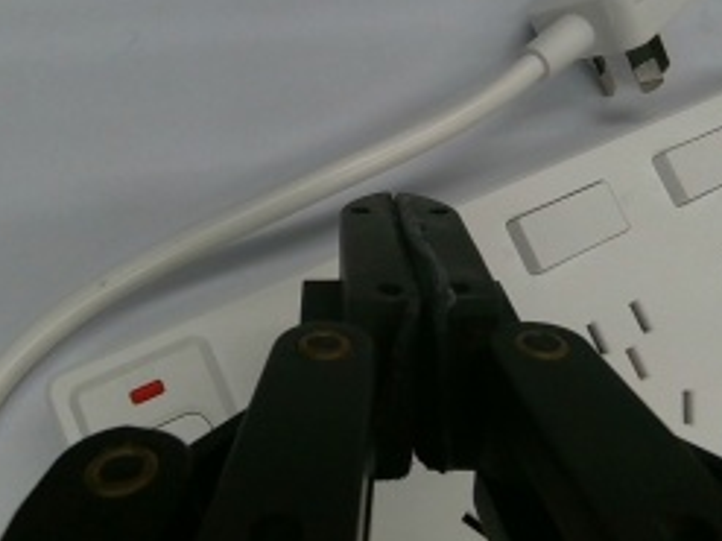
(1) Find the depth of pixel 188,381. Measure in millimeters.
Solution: approx. 129 millimeters
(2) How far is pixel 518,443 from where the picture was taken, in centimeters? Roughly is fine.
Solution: approx. 7 centimeters
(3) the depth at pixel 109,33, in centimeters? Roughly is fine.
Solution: approx. 16 centimeters
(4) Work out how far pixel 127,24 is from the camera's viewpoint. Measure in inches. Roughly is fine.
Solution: approx. 6 inches
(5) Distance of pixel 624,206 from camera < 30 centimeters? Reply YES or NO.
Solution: YES
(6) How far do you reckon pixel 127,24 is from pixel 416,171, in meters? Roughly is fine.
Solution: approx. 0.09 meters
